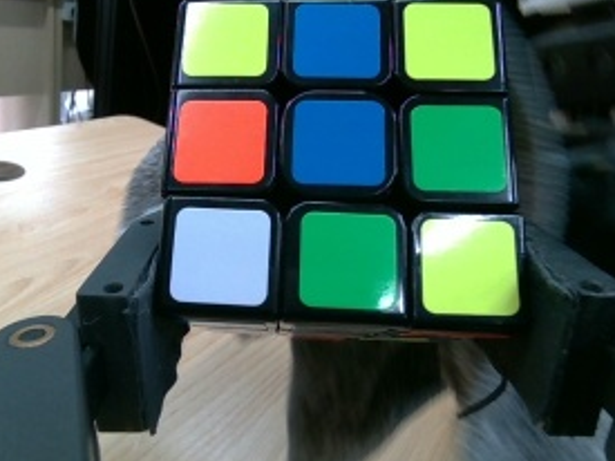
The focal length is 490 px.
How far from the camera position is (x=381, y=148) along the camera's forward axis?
0.086 meters

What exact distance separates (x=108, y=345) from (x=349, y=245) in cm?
4.2

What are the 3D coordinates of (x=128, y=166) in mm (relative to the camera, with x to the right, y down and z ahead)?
(-190, -68, 504)

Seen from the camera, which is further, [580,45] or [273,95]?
[580,45]

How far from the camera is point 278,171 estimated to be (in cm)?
8.7

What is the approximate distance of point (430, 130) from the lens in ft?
0.284

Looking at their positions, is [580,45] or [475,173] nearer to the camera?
[475,173]

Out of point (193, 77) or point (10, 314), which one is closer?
point (193, 77)

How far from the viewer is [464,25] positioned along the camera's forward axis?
0.299ft

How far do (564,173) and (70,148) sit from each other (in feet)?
1.622

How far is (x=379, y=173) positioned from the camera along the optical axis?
0.085 metres

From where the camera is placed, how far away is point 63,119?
181.2 centimetres

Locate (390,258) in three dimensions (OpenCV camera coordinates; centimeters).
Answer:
(1.4, 0.5, 8.3)

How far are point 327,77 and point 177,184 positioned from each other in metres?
0.033

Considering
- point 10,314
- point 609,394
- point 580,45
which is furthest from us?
point 10,314

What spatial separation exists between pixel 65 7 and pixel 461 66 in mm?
1938

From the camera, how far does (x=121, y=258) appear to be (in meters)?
0.083

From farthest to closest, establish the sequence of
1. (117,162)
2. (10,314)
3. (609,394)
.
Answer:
(117,162) → (10,314) → (609,394)

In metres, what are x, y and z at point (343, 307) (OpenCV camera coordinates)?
(0.006, 0.013, 0.081)

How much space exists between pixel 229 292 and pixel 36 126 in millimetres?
1998

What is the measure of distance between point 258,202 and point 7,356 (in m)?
0.044

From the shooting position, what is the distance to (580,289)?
72mm

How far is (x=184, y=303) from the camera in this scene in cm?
8.1
